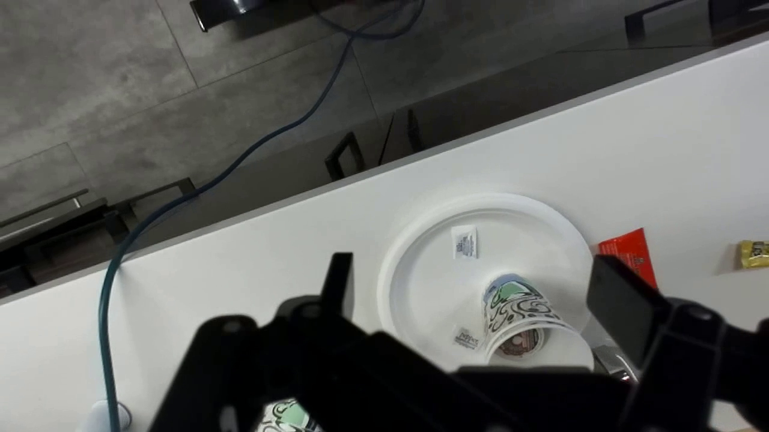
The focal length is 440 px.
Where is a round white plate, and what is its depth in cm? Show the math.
Pixel: (532, 245)
Endpoints: (379, 312), (585, 242)
Apparent size = √((585 - 379)² + (312 - 242)²) = 218 px
Physical size ≈ 22.6 cm
Depth = focal length × physical size / apparent size = 440 × 22.6 / 218 = 45.6 cm
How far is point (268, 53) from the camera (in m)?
1.268
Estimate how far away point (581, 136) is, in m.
0.429
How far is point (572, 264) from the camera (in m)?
0.458
